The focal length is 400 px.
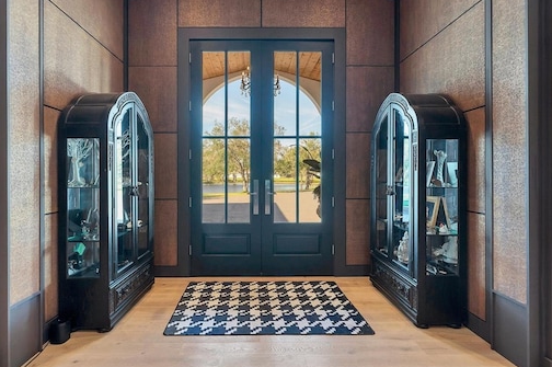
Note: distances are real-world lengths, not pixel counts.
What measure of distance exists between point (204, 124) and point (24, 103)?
244cm

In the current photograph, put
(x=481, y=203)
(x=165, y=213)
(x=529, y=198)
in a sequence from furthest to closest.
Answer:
1. (x=165, y=213)
2. (x=481, y=203)
3. (x=529, y=198)

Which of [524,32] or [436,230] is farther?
[436,230]

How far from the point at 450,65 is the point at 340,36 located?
1.69 meters

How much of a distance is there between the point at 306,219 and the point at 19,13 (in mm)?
3632

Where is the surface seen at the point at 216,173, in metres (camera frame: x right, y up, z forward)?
(-0.76, 0.13, 5.01)

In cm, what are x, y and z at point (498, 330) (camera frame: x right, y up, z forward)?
(162, -107, 298)

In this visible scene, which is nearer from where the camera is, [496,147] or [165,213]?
[496,147]

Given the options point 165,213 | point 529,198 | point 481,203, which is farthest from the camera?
point 165,213

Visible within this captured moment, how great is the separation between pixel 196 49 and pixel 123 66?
92 cm

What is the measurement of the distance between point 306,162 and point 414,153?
1738 millimetres

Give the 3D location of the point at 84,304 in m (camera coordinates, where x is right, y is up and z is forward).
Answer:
(-1.60, -1.00, 3.26)

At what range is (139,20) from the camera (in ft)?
16.0

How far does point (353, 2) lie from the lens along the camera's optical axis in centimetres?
500

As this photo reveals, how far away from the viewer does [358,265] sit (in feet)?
16.7

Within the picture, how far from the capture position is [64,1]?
329 cm

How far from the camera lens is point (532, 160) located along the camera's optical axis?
2655mm

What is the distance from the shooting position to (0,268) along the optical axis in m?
2.46

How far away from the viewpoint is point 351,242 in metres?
5.07

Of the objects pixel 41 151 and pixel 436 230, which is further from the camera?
pixel 436 230

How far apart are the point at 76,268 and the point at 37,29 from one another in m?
1.94

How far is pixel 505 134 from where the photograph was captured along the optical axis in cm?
291

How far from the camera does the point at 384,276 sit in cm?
430
